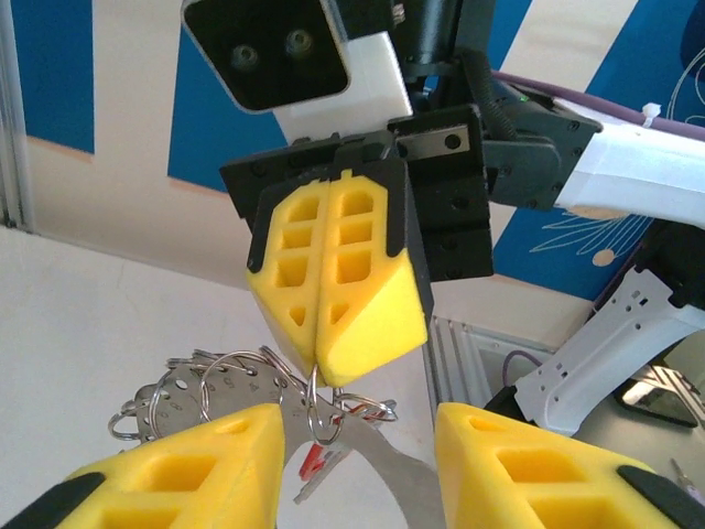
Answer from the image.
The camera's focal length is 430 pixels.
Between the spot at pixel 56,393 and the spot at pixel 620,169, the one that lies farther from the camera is the spot at pixel 56,393.
